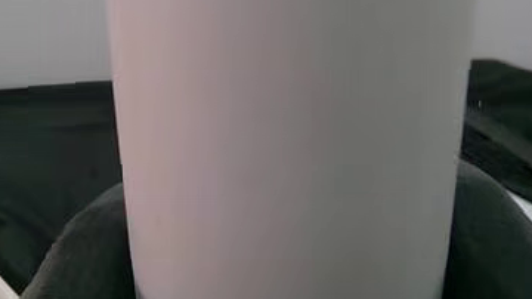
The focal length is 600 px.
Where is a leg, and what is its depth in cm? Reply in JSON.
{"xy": [293, 156], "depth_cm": 5.4}
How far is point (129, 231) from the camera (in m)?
0.067
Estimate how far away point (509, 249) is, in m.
0.063
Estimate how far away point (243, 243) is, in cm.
5.6
